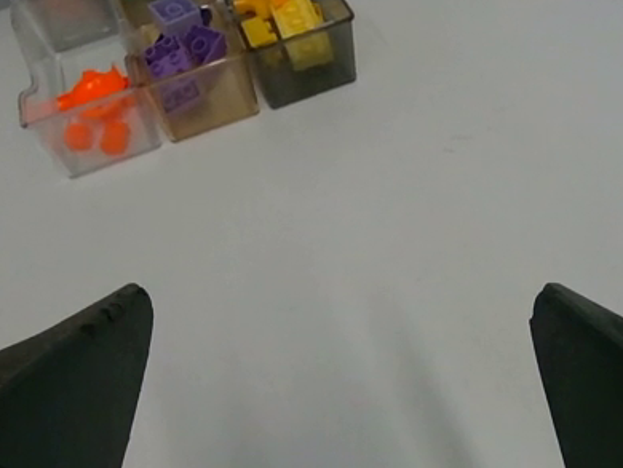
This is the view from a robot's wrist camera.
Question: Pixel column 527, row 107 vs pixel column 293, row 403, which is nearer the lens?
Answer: pixel column 293, row 403

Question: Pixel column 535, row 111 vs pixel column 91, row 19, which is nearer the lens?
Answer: pixel column 535, row 111

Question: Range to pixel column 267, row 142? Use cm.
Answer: 47.4 cm

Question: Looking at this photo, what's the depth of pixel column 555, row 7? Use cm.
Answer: 51.1 cm

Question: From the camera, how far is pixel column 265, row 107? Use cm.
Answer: 49.4 cm

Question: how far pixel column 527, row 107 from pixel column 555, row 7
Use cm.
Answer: 12.1 cm

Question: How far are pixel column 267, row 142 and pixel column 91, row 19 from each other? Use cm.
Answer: 21.1 cm

